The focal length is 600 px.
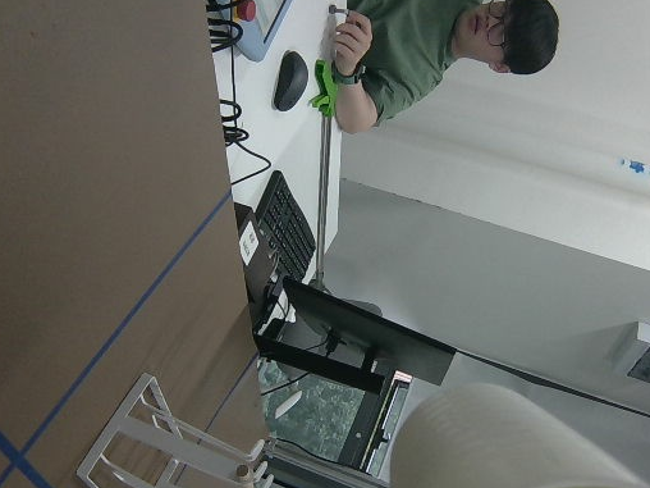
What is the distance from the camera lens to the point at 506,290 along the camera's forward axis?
2536mm

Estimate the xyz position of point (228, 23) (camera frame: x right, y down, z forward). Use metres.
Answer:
(-0.116, -0.264, 0.729)

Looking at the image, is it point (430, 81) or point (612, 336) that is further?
point (612, 336)

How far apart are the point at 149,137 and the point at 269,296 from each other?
69.4cm

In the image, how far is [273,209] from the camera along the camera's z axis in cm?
121.1

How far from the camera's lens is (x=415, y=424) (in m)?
0.20

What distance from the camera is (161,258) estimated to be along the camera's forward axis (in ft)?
2.24

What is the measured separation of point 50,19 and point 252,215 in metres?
0.57

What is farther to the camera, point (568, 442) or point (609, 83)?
point (609, 83)

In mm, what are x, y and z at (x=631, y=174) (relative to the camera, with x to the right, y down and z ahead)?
(1216, -275, 2306)

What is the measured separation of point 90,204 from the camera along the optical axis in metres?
0.54

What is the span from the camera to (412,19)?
1.53 meters

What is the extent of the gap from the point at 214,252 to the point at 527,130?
2.24 meters

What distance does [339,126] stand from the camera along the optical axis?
4.990ft

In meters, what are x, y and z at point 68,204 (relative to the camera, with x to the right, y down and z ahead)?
(-0.215, -0.033, 0.512)

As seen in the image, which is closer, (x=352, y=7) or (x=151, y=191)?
(x=151, y=191)

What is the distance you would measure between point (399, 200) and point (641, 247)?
0.95 metres

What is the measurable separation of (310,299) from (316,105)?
18.37 inches

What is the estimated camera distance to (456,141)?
2566 millimetres

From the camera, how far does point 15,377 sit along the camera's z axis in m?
0.52

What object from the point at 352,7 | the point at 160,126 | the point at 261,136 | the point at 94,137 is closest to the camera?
the point at 94,137

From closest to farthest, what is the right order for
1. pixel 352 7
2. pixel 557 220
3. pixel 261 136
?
pixel 261 136 < pixel 352 7 < pixel 557 220

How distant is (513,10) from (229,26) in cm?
96.4
